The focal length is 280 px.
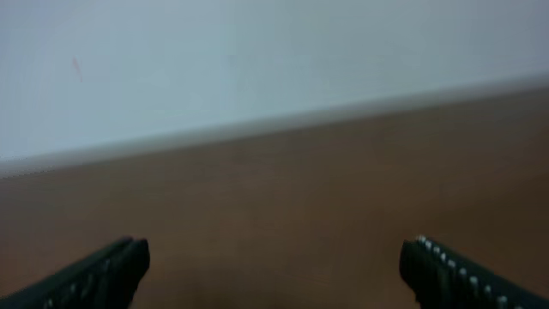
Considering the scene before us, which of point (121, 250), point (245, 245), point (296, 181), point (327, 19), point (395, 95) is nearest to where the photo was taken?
point (121, 250)

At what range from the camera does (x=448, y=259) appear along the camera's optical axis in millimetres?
77

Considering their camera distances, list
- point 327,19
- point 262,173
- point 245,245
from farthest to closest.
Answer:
1. point 327,19
2. point 262,173
3. point 245,245

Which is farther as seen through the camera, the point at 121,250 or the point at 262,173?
the point at 262,173

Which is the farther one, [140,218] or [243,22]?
[243,22]

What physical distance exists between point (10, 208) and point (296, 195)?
460 millimetres

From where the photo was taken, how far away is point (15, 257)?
0.348 m

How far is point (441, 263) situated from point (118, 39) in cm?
57.0

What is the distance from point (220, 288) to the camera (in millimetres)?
288

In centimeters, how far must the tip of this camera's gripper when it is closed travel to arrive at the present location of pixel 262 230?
27.3

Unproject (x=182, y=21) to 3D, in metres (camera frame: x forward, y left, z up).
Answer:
(0.497, 0.170, 0.240)

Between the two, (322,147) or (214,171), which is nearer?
(214,171)

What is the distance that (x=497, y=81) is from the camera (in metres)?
0.720

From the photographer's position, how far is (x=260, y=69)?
1.844ft

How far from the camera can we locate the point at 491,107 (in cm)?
67.5

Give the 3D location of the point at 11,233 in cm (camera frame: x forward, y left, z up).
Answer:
(39.0, 37.5, -11.0)

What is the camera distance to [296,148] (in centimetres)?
55.7

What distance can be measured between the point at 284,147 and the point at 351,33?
0.903 feet

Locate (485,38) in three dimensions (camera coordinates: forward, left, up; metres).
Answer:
(0.665, -0.504, 0.282)

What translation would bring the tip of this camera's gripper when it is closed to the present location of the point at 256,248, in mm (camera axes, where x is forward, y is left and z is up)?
(239, 24, -78)

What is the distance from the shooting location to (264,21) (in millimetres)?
529

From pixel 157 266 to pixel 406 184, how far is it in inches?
14.25

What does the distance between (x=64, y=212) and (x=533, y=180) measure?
28.00 inches

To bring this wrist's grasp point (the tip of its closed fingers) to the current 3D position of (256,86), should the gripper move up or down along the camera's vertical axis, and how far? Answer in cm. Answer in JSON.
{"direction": "up", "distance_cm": 17.5}

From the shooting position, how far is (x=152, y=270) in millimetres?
315

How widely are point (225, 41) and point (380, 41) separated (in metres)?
0.332

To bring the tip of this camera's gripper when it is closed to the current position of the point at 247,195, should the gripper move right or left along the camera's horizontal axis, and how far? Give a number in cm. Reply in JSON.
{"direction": "left", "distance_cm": 4.4}
